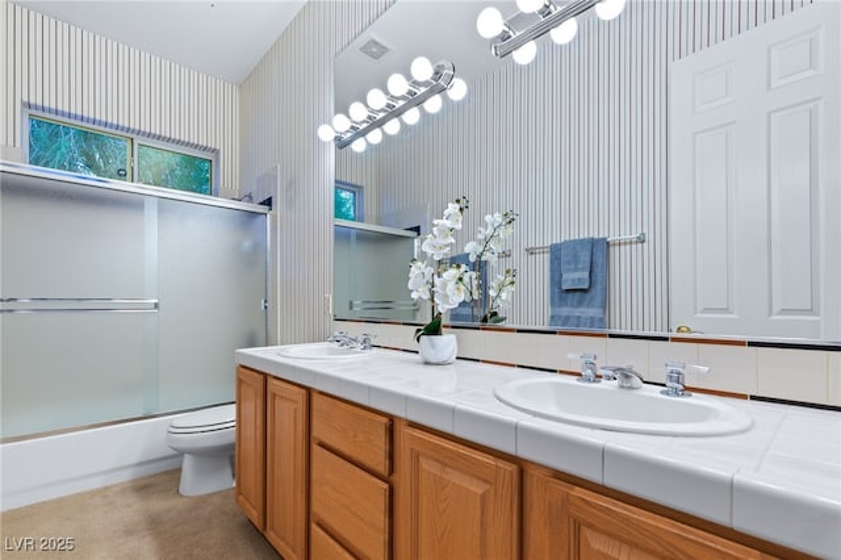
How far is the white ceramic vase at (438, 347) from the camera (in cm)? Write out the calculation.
Opposite edges: (418, 349), (458, 349)
Real span ~ 13.5 cm
Span in pixels = 458 - 418 = 40 px
Focal length ~ 400 px
Distance from the camera = focal length * real span / span in pixels = 400 * 13.5 / 40 = 135.0 cm
